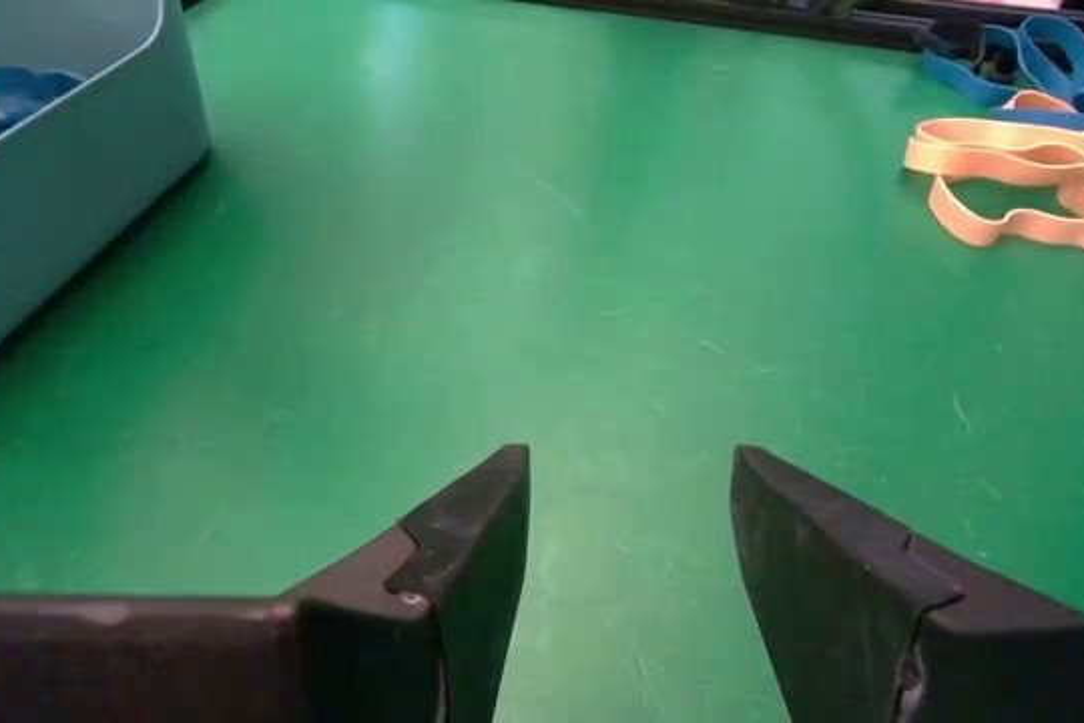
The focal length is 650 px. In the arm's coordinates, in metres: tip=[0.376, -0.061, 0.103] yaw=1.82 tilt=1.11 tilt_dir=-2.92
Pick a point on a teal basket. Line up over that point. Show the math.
Teal basket: at (23, 209)
Going straight down, the gripper lands at: (574, 695)
Error right in the picture ≈ -0.223 m
Error up in the picture ≈ 0.165 m
Picture right, in the arm's axes = (cos(yaw), sin(yaw)) = (cos(1.82), sin(1.82)) = (-0.247, 0.969)
Picture up, in the arm's axes = (-sin(yaw), cos(yaw)) = (-0.969, -0.247)
Move = error right · picture right + error up · picture up = -0.223 · (-0.247, 0.969) + 0.165 · (-0.969, -0.247) = (-0.105, -0.257) m
New position = tip + move = (0.376, -0.061) + (-0.105, -0.257) = (0.271, -0.318) m
Distance to move = √((-0.105)² + (-0.257)²) = 0.278 m
Lined up before the move (within 0.02 m)? 0.278 ≥ 0.02, so no
